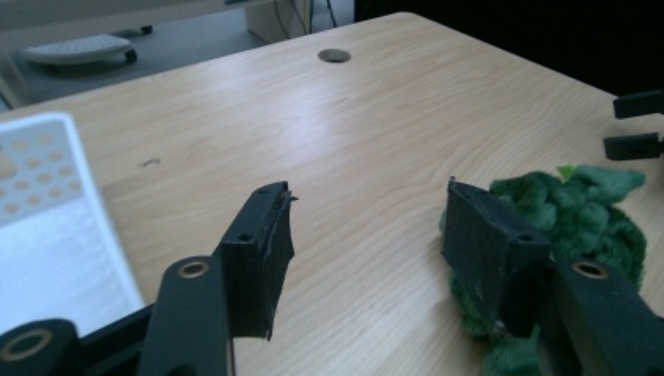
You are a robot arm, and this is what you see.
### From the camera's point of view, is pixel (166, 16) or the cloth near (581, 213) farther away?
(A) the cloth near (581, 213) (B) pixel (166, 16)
B

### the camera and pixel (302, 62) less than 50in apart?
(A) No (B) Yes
B

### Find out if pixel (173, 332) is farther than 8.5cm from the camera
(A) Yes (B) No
B

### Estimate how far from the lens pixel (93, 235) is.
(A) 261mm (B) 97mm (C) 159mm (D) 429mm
A

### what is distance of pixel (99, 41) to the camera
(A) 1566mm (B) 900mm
A

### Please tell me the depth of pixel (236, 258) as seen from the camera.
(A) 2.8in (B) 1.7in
A

